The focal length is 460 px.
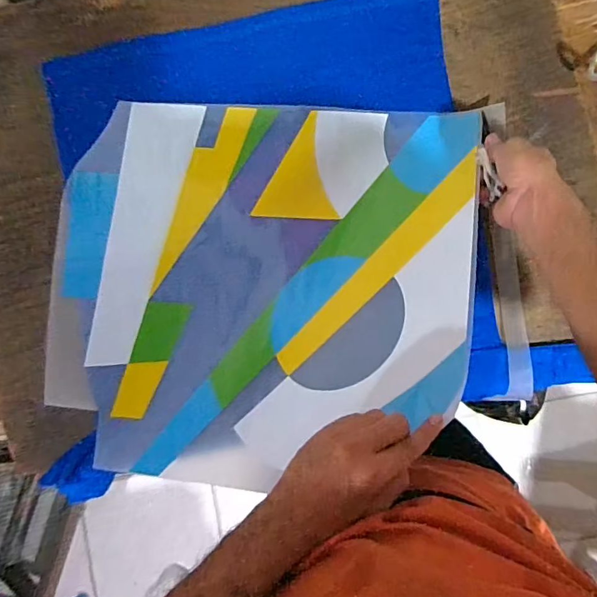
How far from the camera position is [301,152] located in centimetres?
58.4

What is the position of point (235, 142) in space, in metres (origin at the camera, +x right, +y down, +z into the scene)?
(-0.077, -0.199, 0.595)

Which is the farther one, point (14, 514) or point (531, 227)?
point (14, 514)

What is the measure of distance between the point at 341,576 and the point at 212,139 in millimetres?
499

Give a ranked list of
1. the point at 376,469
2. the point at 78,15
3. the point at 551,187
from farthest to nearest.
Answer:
the point at 78,15
the point at 551,187
the point at 376,469

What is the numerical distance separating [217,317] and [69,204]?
24.3 cm

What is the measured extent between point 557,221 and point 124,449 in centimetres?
54.3

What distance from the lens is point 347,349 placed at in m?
0.51

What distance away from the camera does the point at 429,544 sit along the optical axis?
0.33 meters

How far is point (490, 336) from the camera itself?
21.58 inches

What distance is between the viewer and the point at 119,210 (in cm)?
61.9

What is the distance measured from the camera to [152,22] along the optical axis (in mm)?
639

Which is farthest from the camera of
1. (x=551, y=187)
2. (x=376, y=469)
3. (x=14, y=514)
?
(x=14, y=514)

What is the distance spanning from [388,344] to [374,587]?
0.758 feet

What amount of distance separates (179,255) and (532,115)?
0.47 metres

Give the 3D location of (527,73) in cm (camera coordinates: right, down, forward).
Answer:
(28.6, -28.0, 54.5)

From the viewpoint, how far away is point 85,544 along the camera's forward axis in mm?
1461

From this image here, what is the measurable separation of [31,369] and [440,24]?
0.69m

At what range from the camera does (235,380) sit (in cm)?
57.1

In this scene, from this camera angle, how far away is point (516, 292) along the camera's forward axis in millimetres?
540

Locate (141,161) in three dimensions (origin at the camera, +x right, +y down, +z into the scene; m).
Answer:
(-0.203, -0.181, 0.627)

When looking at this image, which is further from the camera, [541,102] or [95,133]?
[95,133]

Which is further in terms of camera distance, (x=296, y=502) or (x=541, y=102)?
(x=541, y=102)
